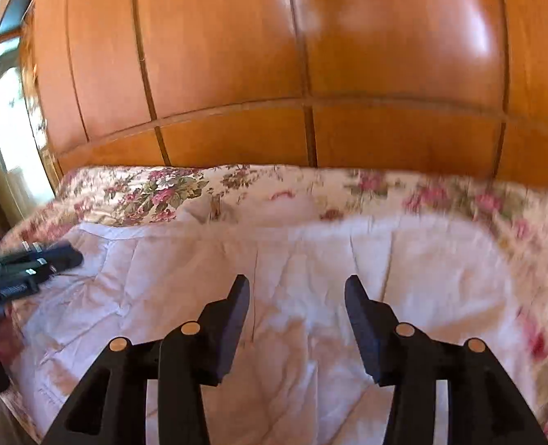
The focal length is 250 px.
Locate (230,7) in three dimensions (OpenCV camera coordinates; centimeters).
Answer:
(-9.4, -41.2, 35.0)

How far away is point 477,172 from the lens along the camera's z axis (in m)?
0.38

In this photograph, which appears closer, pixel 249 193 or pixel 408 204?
pixel 408 204

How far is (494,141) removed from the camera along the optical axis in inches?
13.03

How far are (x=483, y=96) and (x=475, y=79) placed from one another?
0.03m

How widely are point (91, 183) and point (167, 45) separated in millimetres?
468

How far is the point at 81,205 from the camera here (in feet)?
1.81

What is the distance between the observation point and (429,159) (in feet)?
1.34

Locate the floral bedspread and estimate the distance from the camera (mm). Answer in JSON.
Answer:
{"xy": [151, 192], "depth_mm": 503}

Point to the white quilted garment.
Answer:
(295, 315)

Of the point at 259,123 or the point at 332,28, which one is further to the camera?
the point at 259,123

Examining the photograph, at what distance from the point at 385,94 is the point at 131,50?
0.60 m

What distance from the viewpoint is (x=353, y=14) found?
304 millimetres

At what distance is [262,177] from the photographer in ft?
1.49

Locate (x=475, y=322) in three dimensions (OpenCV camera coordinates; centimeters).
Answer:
(18.2, 9.4, 16.3)

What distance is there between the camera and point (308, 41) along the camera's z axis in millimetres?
360

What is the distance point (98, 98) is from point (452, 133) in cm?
92.3

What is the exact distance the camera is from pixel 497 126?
31.3 cm

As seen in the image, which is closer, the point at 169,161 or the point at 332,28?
the point at 332,28
